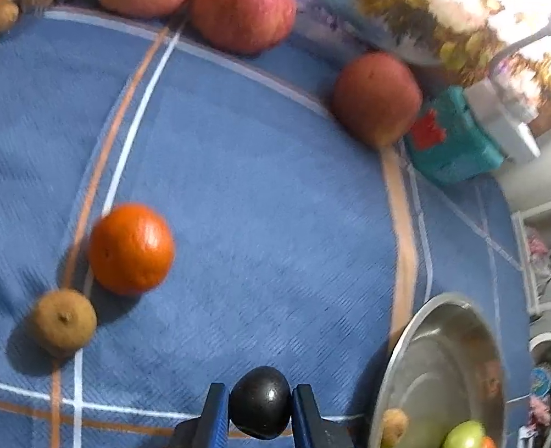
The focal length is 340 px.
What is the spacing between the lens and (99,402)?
108mm

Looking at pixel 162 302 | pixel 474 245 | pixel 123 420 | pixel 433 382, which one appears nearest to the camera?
pixel 123 420

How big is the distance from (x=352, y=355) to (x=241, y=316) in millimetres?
77

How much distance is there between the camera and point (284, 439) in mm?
145

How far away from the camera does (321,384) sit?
169mm

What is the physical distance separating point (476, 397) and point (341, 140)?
27.2cm

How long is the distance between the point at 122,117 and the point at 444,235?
0.295 metres

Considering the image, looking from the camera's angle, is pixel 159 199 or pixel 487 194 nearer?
pixel 159 199

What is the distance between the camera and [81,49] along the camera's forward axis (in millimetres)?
163

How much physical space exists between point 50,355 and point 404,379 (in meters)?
0.223

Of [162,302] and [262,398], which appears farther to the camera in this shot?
[162,302]

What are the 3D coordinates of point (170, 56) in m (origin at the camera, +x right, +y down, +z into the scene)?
(-0.065, -0.114, 0.196)

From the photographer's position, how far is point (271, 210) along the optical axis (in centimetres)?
19.2

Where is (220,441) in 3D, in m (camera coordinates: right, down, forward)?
(-0.016, 0.063, 0.083)

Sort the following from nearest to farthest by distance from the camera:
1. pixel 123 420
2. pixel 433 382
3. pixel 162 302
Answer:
pixel 123 420, pixel 162 302, pixel 433 382

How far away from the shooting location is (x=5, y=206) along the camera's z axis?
0.115 meters

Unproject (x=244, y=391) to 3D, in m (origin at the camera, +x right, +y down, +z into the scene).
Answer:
(-0.011, 0.059, 0.110)

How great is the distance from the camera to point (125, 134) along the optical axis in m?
0.159

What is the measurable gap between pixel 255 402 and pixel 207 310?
0.055m

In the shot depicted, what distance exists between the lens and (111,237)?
0.114 meters

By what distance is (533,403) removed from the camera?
1.278 feet

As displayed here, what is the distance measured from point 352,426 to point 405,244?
14.3 cm

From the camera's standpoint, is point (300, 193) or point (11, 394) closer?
point (11, 394)
